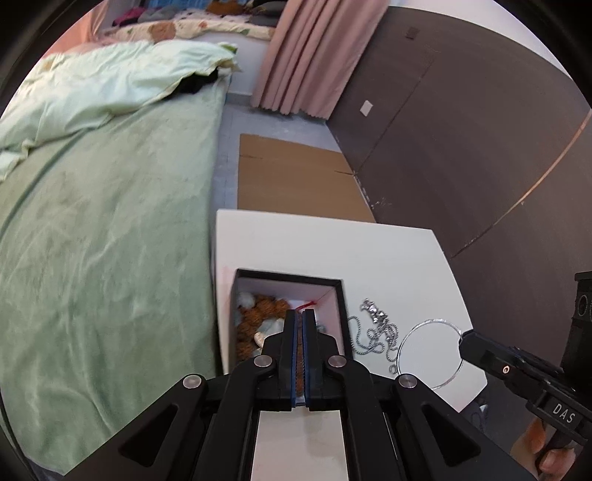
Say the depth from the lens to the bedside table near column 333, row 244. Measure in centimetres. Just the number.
32.2
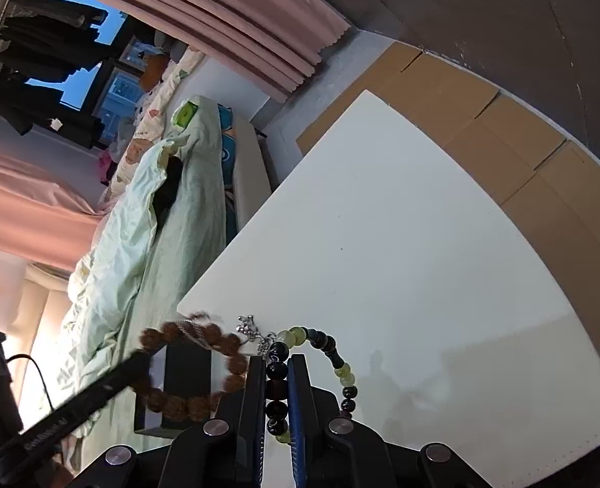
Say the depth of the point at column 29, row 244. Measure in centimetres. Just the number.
179.0
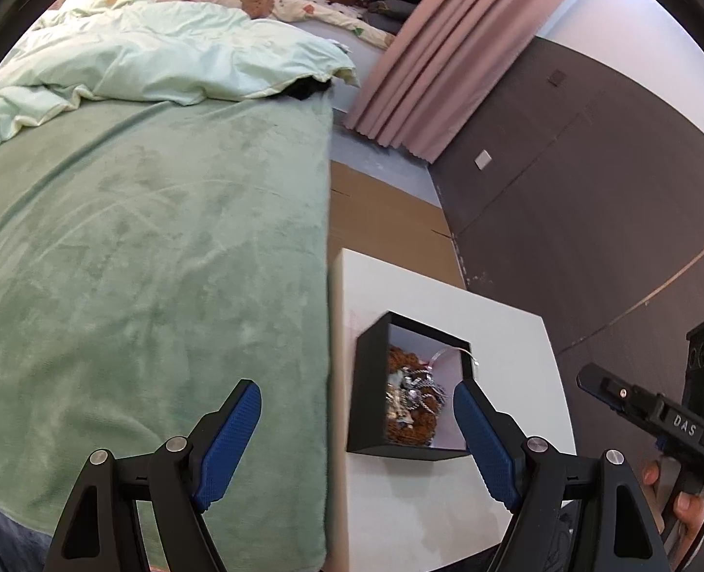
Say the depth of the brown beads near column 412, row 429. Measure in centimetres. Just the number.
22.9
